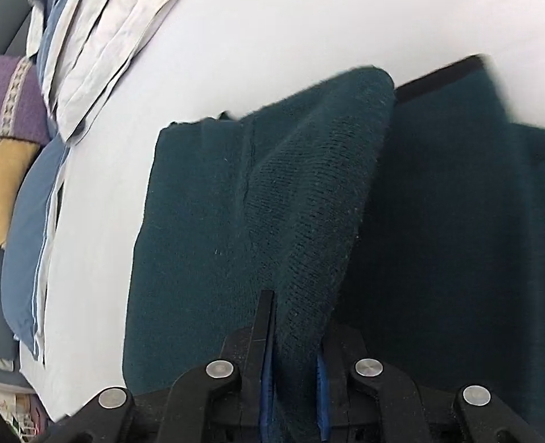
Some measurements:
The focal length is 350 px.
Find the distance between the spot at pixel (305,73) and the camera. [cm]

23.1

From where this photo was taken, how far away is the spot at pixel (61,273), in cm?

66.9

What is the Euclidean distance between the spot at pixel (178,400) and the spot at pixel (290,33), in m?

0.270

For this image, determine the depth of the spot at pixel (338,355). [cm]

8.6

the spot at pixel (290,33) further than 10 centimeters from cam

yes

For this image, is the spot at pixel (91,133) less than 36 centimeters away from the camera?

no

